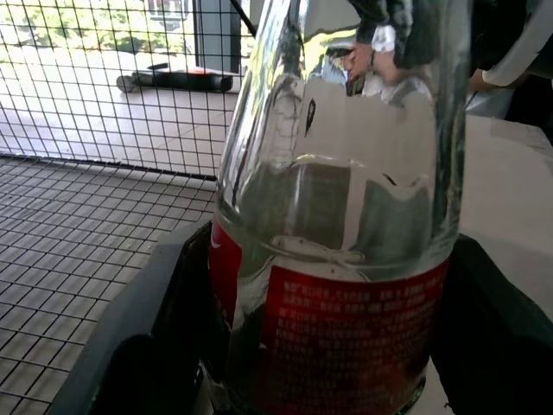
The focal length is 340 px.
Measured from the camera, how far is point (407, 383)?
0.067 metres

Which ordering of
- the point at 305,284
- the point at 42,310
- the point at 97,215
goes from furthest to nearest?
1. the point at 97,215
2. the point at 42,310
3. the point at 305,284

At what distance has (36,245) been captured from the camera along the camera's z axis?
215 mm

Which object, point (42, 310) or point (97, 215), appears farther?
point (97, 215)

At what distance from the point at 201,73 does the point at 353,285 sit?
1.737 ft

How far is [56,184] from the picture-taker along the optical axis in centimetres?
28.1

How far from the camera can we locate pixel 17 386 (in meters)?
0.140

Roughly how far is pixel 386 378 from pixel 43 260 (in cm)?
21.4

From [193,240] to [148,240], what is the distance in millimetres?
168

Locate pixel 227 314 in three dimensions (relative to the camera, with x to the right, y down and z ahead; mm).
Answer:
(-9, 20, 63)

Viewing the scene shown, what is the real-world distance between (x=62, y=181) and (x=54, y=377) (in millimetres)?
189

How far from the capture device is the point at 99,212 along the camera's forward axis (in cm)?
25.1

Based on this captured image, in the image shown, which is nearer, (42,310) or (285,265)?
(285,265)

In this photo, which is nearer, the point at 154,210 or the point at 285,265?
the point at 285,265

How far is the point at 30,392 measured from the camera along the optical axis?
13.8cm

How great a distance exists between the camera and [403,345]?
6.1 centimetres

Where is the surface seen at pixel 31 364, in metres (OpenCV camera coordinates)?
(-0.108, 0.070, 0.149)

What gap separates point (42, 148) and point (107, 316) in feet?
1.119

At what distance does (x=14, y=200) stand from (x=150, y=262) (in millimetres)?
258

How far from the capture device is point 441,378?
0.072 m

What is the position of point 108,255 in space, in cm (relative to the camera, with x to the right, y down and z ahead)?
(-10.4, 3.0, 21.1)

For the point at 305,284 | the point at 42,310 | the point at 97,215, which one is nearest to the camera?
the point at 305,284

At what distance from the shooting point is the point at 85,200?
0.263 m
